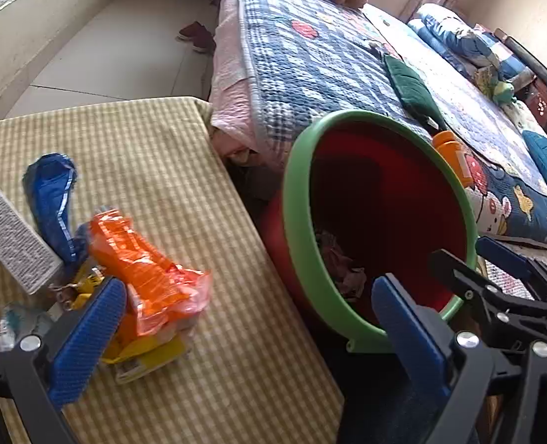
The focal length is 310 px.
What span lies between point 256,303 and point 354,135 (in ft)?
0.708

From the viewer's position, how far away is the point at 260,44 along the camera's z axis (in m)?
0.491

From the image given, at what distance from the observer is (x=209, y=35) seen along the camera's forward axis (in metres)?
1.294

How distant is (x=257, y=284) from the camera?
292 mm

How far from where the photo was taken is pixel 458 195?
1.072ft

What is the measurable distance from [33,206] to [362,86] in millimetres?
573

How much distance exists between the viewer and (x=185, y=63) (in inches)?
47.34

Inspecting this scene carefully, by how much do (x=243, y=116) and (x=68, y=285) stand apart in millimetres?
284

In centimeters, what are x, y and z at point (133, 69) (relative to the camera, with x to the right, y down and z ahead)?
(-58.6, -63.6, 106.7)

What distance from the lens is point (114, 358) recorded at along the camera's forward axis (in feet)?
0.561

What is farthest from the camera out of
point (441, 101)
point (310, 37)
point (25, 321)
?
point (441, 101)

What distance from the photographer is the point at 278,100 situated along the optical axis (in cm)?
38.4

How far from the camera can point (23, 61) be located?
2.330 ft

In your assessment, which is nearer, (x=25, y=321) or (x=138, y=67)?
(x=25, y=321)

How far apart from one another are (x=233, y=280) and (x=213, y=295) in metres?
0.025

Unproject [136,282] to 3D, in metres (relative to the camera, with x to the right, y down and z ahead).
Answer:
(-0.089, 0.041, 0.183)

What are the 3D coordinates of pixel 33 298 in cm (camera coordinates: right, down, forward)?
(-17.8, 6.4, 17.3)

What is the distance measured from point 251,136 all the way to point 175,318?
0.242 meters

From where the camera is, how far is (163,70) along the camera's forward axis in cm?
112.9

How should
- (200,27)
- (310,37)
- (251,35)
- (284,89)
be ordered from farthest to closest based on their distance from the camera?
1. (200,27)
2. (310,37)
3. (251,35)
4. (284,89)

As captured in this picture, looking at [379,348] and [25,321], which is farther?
[379,348]

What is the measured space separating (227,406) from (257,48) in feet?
1.728
